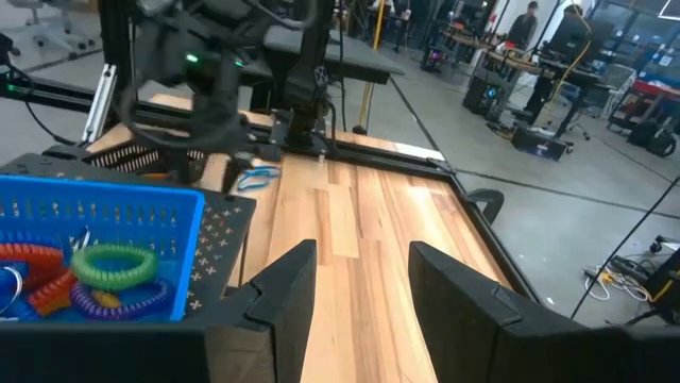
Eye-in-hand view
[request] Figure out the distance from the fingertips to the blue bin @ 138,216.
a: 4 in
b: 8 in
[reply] b
